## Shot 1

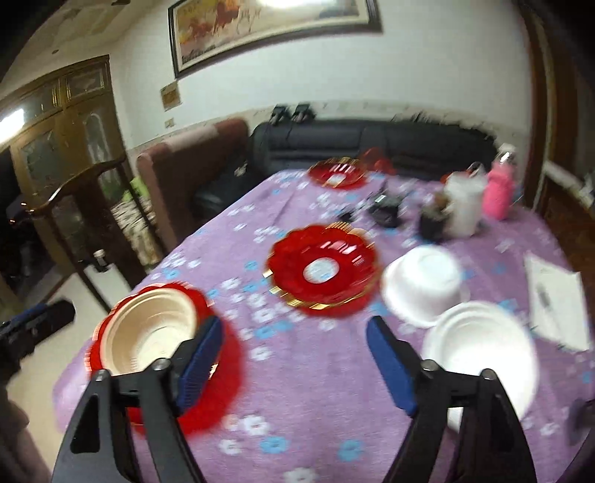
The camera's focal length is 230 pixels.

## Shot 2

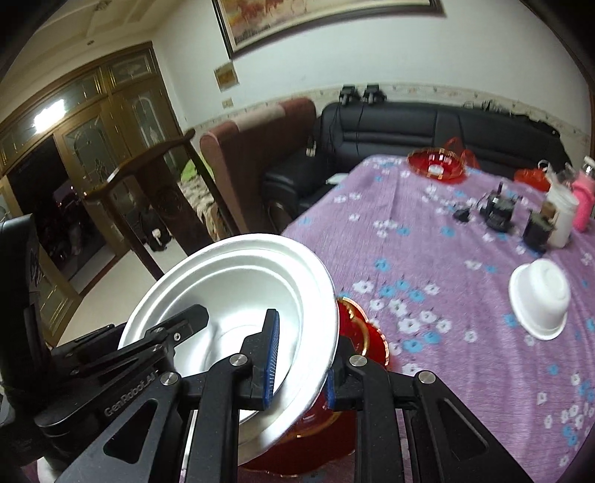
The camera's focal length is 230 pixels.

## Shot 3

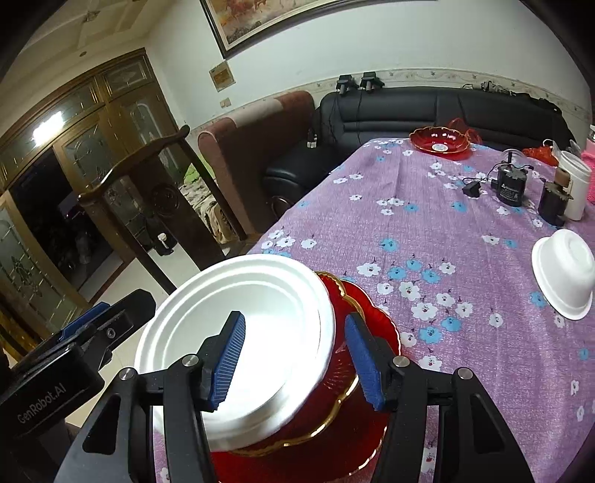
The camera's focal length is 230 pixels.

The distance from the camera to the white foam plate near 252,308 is 17.5 cm.
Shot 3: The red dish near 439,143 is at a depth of 46.1 cm.
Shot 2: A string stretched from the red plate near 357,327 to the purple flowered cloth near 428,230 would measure 26.3 cm.
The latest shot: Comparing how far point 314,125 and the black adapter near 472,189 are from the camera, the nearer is the black adapter near 472,189.
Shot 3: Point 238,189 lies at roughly 126.6 cm from the camera.
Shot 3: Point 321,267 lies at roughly 28.5 cm from the camera.
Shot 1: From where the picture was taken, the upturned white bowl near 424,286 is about 24.2 cm away.
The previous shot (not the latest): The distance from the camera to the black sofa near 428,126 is 102.8 cm.
